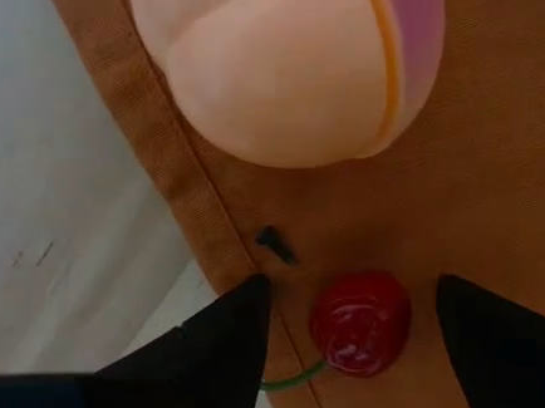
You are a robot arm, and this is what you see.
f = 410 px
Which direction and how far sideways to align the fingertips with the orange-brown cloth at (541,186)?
4.5 cm to the right

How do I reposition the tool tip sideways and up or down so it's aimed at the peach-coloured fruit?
1.4 cm to the left and 5.6 cm up

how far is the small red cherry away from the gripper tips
approximately 1.4 cm

